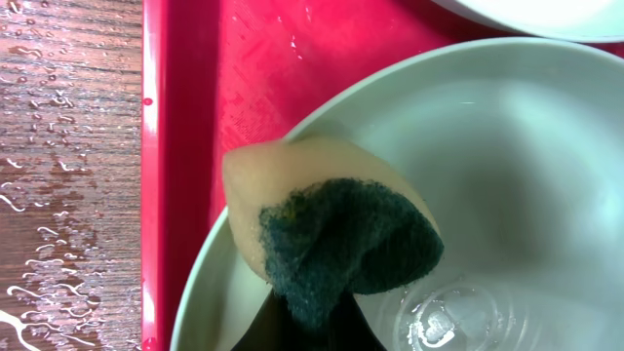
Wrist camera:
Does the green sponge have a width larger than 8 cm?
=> no
